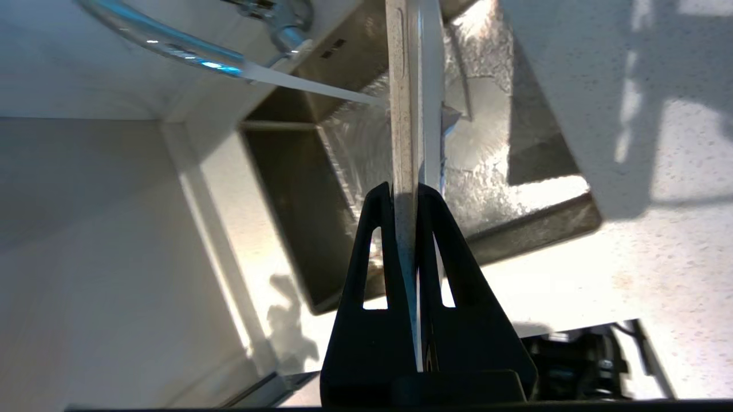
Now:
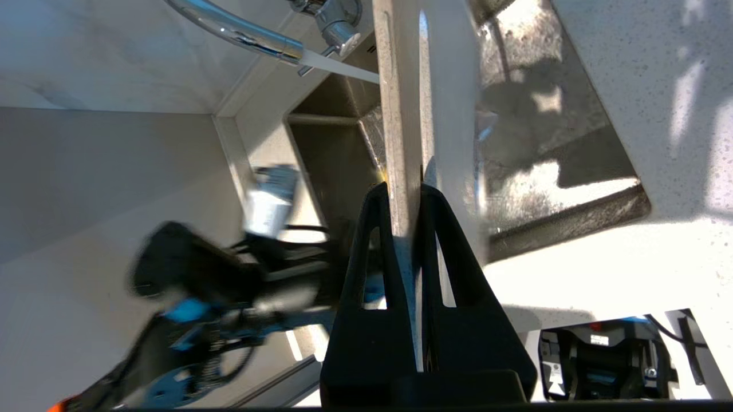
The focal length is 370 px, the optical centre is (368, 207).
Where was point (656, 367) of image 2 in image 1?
[609, 358]
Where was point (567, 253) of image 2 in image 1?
[524, 266]
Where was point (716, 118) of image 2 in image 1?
[660, 134]
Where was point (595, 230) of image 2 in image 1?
[551, 242]
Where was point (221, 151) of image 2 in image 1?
[170, 159]
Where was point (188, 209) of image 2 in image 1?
[135, 222]
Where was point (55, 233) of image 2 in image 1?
out of view
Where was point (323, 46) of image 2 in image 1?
[272, 53]
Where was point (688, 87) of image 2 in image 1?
[634, 104]
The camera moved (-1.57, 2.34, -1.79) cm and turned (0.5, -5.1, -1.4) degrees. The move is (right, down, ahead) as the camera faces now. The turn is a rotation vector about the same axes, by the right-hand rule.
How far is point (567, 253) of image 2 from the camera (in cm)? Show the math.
Match in image 1: (524, 266)
Lens distortion: small
Corrected for the turn = (524, 266) rotated by (-0.5, 5.1, 1.4) degrees = (563, 276)
Disparity in y = 276 − 253 = 23 px
Pixels from centre = 276 − 207 = 69 px
Depth = (focal length × move down − pixels from centre × move ahead) ÷ disparity = (370 × 2.34 − 69 × (-1.79)) ÷ 23 = (865.8 − (-123.51)) ÷ 23 = 989.31 ÷ 23 = 43.0 cm
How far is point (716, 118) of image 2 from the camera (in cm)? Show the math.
Match in image 1: (660, 134)
Lens distortion: small
Corrected for the turn = (660, 134) rotated by (-0.5, 5.1, 1.4) degrees = (719, 140)
Disparity in y = 140 − 118 = 22 px
Pixels from centre = 140 − 207 = -67 px
Depth = (focal length × move down − pixels from centre × move ahead) ÷ disparity = (370 × 2.34 − (-67) × (-1.79)) ÷ 22 = (865.8 − 119.93) ÷ 22 = 745.87 ÷ 22 = 33.9 cm
